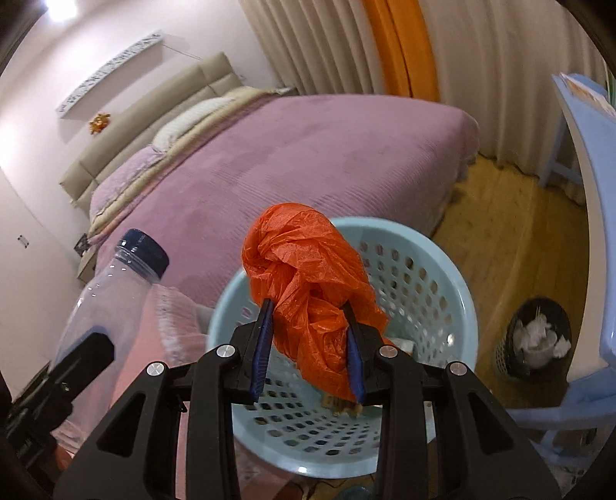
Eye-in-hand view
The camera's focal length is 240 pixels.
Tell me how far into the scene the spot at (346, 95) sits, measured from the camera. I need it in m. 1.043
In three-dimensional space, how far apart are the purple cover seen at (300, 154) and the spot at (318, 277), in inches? 28.9
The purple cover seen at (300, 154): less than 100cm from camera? Yes.
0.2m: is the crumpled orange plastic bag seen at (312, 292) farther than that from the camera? No.
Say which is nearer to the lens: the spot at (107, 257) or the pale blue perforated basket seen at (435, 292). pale blue perforated basket seen at (435, 292)
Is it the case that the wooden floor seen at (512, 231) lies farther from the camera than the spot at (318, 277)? Yes.
